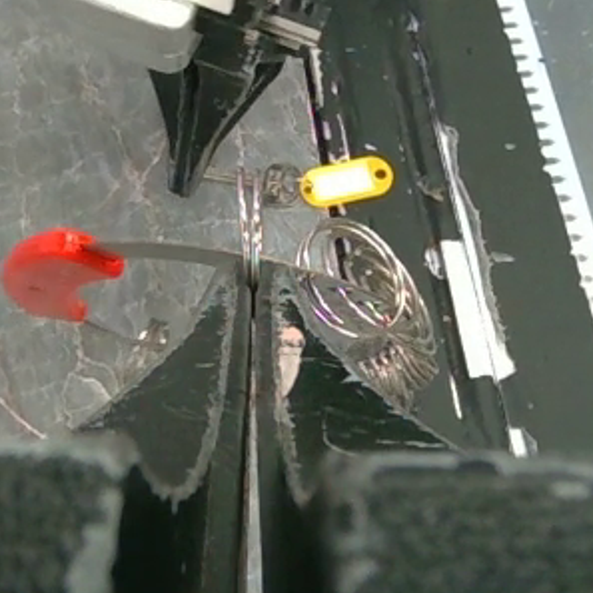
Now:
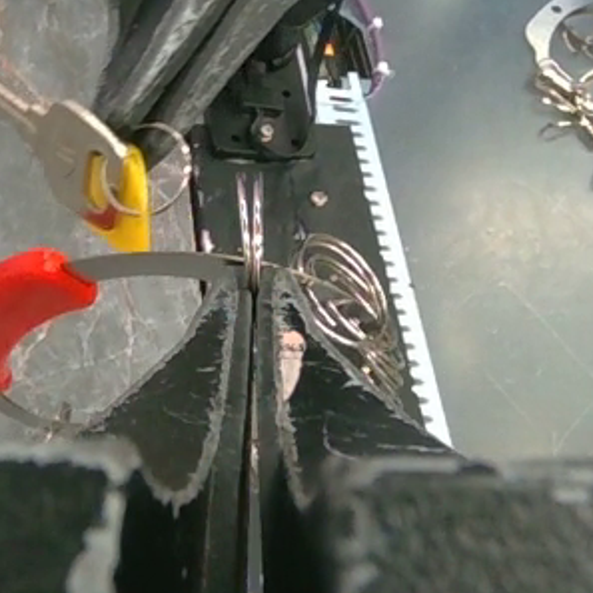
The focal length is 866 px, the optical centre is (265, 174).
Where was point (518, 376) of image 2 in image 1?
out of view
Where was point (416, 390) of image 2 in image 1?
[549, 169]
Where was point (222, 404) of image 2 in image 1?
on the gripper
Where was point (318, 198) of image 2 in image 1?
out of view
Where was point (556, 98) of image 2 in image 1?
out of view
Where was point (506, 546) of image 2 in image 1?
on the gripper
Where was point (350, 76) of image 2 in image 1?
out of view
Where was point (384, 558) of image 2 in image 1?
on the gripper
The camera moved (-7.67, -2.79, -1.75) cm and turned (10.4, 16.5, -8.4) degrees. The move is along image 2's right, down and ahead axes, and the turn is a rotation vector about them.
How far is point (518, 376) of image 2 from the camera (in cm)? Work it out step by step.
In image 1: out of view, so can't triangulate
Depth: about 51.1 cm
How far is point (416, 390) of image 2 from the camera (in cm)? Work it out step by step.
In image 1: (549, 169)
Lens distortion: small
Without the rotation = (549, 169) rotated by (-10.4, -16.5, 8.4) degrees = (279, 347)
Shift in x = 279 - 416 = -137 px
Pixels from centre = 279 - 265 = 14 px
Depth = (focal length * move right - pixels from centre * move ahead) / shift = (866 * (-7.67) - 14 * (-1.75)) / (-137) = (-6642.22 - (-24.5)) / (-137) = -6617.72 / (-137) = 48.3 cm
